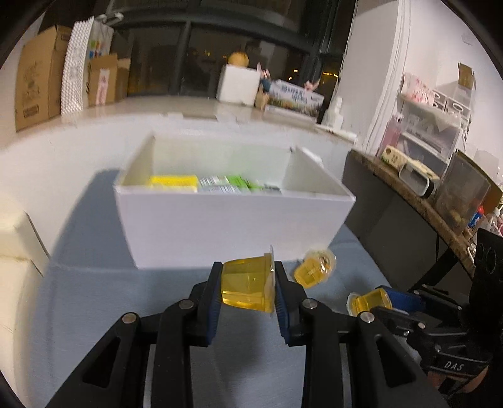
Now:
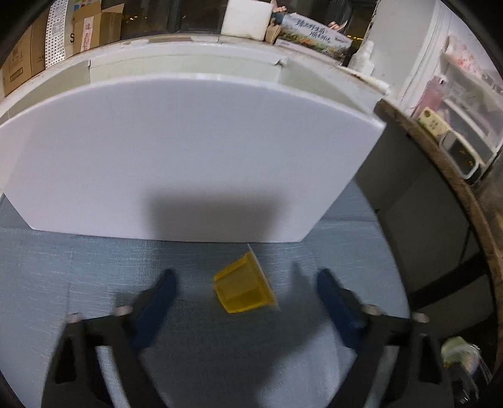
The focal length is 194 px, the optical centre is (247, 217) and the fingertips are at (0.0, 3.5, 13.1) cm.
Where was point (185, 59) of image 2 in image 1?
[225, 145]
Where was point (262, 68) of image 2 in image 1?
[279, 153]
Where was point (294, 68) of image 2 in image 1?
[302, 156]
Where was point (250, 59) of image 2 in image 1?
[272, 148]
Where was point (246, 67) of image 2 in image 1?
[270, 153]
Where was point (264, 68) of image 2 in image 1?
[280, 153]
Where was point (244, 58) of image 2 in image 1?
[268, 147]
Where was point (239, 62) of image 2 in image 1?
[265, 150]
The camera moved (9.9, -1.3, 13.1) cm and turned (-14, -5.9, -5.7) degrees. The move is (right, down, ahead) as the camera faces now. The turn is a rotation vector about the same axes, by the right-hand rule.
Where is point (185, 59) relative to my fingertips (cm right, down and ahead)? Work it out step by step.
In image 1: (225, 145)
Lens distortion: too large to triangulate
Estimated depth ~ 17.2 cm
Right of the camera ~ -7.8 cm
Down from the camera ~ -19.8 cm
Offset = (right, down, depth) - fingertips = (-7.8, -19.8, 17.2) - (0.0, 3.5, 13.1) = (-7.8, -23.3, 4.1) cm
Between the fingers? no
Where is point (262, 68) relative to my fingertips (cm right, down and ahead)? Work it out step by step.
In image 1: (279, 153)
Lens distortion: noticeable, but triangulation still works here
With the camera's turn undone = (279, 153) rotated by (14, 5.9, 5.7) degrees = (315, 97)
Parallax in x = 315 - 262 = 53 px
Pixels from centre = 315 - 247 = 68 px
Depth = (focal length * move right - pixels from centre * move ahead) / parallax = (194 * 9.9 - 68 * 13.1) / 53 = (1920.6 - 890.8) / 53 = 1029.8 / 53 = 19.4 cm
Right of the camera ~ 1.8 cm
Down from the camera ~ -19.2 cm
Offset = (right, down, depth) - fingertips = (1.8, -19.2, 19.4) - (0.0, 3.5, 13.1) = (1.8, -22.7, 6.3) cm
Between the fingers? no
